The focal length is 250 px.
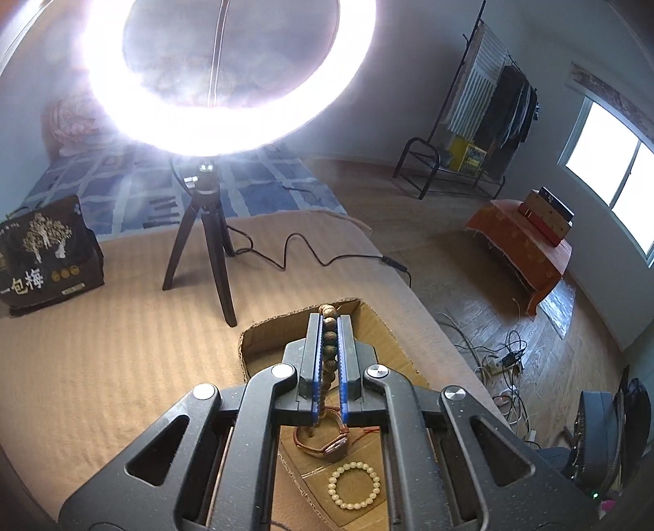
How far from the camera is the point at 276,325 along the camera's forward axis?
0.876ft

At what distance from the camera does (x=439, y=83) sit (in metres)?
1.584

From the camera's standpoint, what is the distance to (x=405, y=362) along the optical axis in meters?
0.270

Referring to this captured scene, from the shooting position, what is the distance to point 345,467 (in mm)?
198

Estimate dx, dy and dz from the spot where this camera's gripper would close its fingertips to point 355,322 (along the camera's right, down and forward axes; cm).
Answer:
(3.8, 5.3, 20.1)

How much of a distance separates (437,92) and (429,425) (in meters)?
2.324

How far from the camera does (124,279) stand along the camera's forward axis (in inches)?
11.52

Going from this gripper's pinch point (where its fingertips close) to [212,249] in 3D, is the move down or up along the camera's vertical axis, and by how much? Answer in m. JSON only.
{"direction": "up", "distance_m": 0.044}

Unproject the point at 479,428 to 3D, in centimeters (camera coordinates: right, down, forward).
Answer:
(4.3, 4.9, 4.9)

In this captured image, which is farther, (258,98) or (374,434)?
(374,434)

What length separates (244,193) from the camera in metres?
0.561

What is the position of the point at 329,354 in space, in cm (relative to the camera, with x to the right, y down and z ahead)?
(0.1, 4.5, 11.1)

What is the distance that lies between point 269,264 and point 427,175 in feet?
6.941

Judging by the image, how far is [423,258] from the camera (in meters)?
1.144

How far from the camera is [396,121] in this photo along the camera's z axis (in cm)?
173.9

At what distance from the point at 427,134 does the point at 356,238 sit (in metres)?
1.967

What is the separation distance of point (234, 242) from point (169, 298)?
15.7 cm

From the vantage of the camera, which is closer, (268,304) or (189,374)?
(189,374)

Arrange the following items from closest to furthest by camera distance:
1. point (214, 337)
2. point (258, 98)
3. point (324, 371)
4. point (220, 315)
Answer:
point (324, 371)
point (258, 98)
point (214, 337)
point (220, 315)

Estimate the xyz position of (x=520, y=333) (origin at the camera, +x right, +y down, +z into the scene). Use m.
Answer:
(0.944, 0.374, 0.931)

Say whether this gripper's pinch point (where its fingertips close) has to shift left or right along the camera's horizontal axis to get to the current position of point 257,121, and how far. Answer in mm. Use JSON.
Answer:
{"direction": "left", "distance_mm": 64}

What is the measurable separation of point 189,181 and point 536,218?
188.0 cm

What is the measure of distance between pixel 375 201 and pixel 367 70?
930 mm

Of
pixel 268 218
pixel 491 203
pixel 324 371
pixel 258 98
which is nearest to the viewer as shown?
pixel 324 371

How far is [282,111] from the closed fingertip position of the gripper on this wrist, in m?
0.185

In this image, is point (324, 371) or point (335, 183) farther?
point (335, 183)

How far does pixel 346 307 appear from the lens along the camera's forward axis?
31.6 cm
